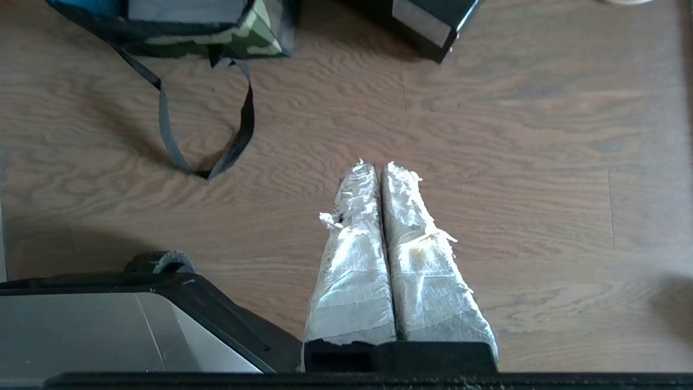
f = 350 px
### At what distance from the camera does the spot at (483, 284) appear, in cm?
Approximately 57 centimetres

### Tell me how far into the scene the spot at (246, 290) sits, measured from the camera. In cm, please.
Approximately 60 centimetres

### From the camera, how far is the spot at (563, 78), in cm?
Approximately 55 centimetres

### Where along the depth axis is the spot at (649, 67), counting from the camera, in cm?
Approximately 54 centimetres

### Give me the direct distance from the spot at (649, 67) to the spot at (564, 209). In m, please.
Approximately 0.26 metres

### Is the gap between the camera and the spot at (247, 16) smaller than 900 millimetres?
Yes

